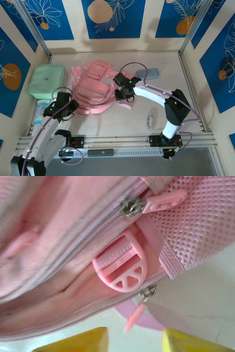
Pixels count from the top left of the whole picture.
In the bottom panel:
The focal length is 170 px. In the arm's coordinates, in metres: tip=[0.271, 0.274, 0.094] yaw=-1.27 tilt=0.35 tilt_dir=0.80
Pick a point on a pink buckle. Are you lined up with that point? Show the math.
Pink buckle: at (121, 268)
Where the gripper would land: (148, 296)
Gap right in the image: about -0.013 m
Gap up in the image: about 0.036 m
Image right, in the arm's axes = (cos(yaw), sin(yaw)) = (cos(-1.27), sin(-1.27)) = (0.296, -0.955)
Image up, in the arm's axes = (-sin(yaw), cos(yaw)) = (0.955, 0.296)
Move = gap right * image right + gap up * image up = -0.013 * (0.296, -0.955) + 0.036 * (0.955, 0.296) = (0.031, 0.023) m
New position = tip + move = (0.271, 0.274) + (0.031, 0.023) = (0.302, 0.297) m
Length of the move = sqrt(0.031^2 + 0.023^2) = 0.039 m
Lined up (within 0.02 m)? 0.039 >= 0.02, so no
